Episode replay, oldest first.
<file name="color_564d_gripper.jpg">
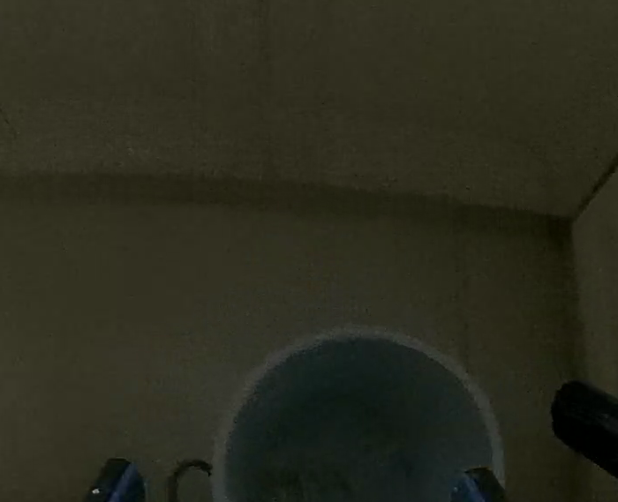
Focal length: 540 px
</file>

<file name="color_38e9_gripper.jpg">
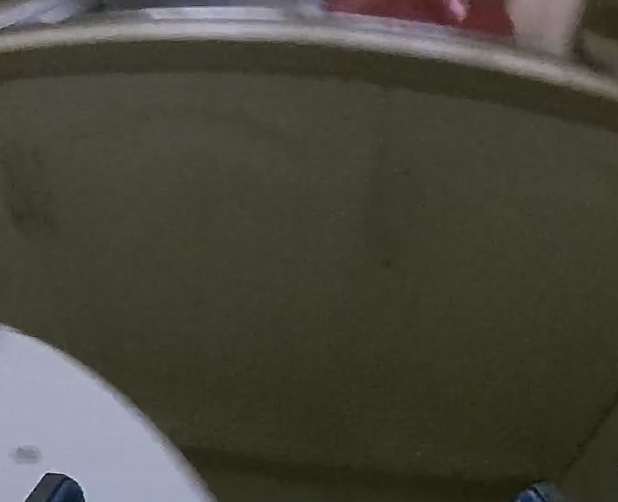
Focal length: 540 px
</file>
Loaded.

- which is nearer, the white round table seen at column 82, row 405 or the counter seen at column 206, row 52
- The white round table
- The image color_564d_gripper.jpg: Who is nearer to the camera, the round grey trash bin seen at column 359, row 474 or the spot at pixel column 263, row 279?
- The round grey trash bin seen at column 359, row 474
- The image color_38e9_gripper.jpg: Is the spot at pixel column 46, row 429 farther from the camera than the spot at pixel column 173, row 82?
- No
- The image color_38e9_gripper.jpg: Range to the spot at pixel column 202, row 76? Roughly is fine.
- 23 in
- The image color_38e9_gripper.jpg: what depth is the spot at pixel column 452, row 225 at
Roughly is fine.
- 26 in
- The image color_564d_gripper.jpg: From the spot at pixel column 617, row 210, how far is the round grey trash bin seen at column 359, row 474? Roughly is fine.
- 19 in
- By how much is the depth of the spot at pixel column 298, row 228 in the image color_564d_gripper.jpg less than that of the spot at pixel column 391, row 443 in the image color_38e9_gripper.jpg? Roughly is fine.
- 6 in
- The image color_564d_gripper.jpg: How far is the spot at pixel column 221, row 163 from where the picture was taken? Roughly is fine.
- 27 in
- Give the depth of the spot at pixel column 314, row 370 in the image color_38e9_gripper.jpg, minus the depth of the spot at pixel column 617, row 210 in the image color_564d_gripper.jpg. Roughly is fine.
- 6 in
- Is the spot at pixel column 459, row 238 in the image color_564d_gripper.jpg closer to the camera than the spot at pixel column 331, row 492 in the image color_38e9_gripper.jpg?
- Yes
